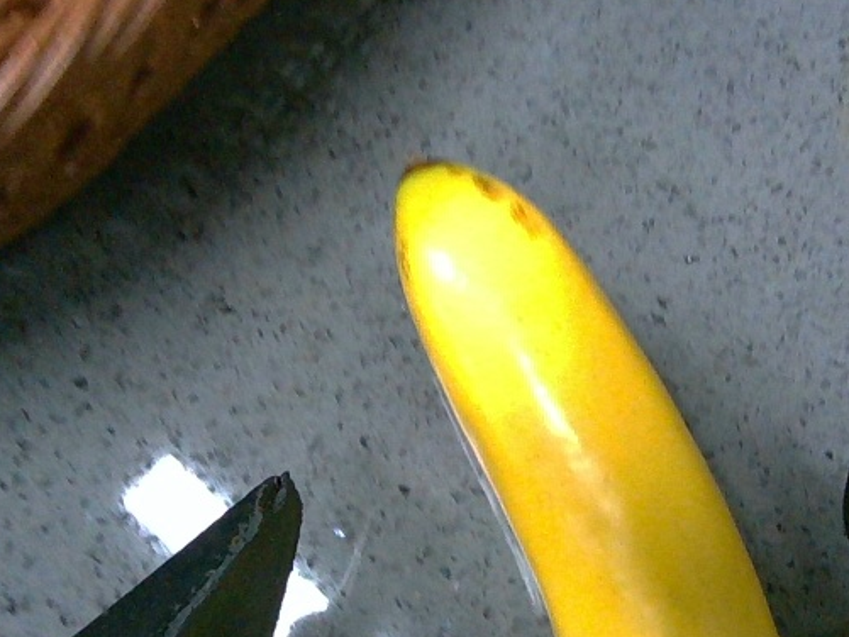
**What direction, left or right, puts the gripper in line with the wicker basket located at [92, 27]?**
Left, no doubt.

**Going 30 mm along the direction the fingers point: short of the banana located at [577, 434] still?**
Nope

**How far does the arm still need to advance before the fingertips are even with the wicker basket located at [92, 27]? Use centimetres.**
3 cm forward.

